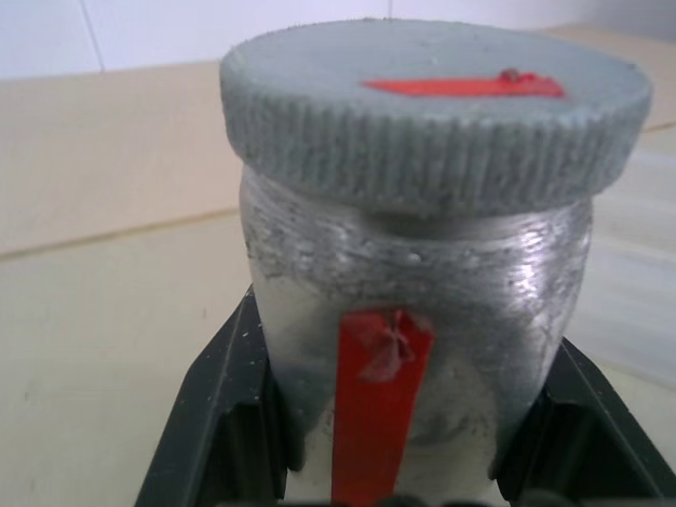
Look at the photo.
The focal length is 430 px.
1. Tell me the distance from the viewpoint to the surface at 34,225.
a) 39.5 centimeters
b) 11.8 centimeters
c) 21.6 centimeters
c
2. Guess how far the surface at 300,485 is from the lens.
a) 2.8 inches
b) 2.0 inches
a
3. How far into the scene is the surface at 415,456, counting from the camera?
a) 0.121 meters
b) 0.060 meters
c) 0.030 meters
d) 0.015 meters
b
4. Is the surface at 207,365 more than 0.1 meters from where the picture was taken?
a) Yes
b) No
b
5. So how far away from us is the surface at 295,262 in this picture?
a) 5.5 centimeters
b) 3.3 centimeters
a
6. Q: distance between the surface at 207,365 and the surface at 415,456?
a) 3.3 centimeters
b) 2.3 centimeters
a
